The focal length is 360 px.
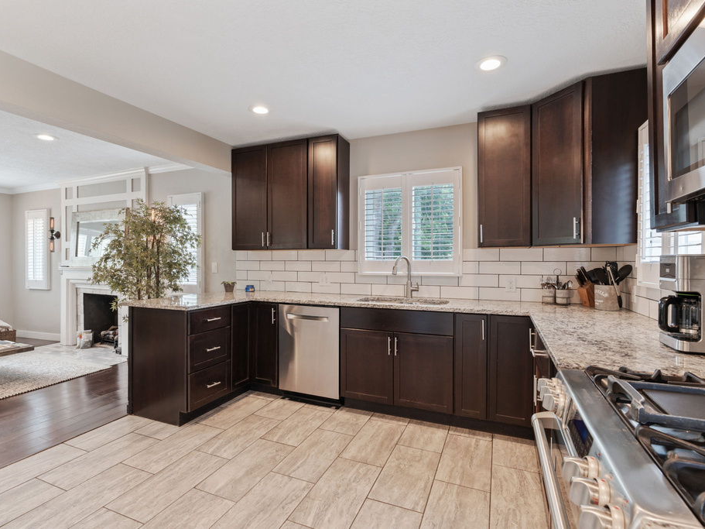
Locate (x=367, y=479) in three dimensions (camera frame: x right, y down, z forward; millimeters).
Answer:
(84, 1249, 2104)

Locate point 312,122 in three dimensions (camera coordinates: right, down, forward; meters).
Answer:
(-0.36, -1.27, 3.21)

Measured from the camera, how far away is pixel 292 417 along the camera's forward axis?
9.59 feet

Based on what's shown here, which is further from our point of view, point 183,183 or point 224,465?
point 183,183

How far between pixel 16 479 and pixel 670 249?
3.79m

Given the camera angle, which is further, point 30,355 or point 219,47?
point 30,355

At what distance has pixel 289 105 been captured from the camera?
113 inches

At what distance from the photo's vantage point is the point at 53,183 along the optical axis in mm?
5812

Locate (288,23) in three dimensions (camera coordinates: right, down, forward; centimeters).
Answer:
(-34, -126, 188)

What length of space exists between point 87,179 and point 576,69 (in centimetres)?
629

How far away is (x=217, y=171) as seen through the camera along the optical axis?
3.79 metres

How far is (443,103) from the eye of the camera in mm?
2833

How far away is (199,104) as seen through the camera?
2808 mm

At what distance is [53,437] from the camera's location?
2.56m

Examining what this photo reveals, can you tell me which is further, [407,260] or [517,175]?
[407,260]

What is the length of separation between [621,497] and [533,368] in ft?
7.10

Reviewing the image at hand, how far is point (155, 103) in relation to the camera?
9.15ft

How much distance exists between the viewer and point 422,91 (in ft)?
8.65

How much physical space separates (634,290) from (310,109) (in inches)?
105

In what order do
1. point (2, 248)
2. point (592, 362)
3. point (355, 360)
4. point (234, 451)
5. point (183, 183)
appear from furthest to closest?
point (2, 248) > point (183, 183) > point (355, 360) > point (234, 451) > point (592, 362)

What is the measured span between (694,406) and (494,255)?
245 centimetres

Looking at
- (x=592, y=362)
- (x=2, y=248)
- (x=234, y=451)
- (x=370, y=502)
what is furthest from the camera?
(x=2, y=248)

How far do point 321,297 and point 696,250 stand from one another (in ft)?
8.38
